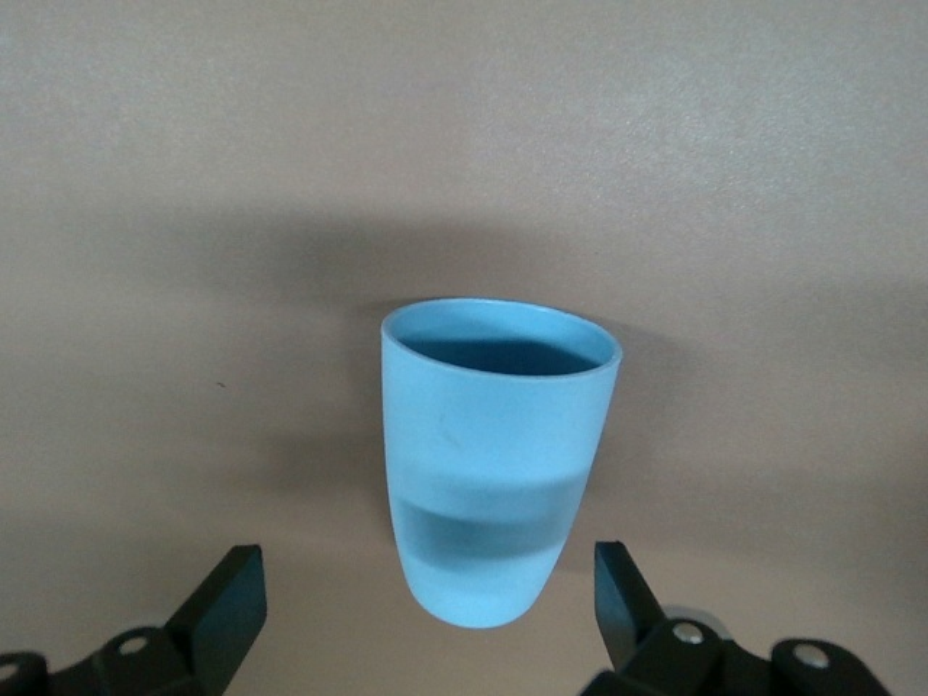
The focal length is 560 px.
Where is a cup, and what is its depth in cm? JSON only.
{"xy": [498, 384], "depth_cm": 16.3}
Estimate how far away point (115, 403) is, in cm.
25.3
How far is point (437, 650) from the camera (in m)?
0.270
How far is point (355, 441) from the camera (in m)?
0.244
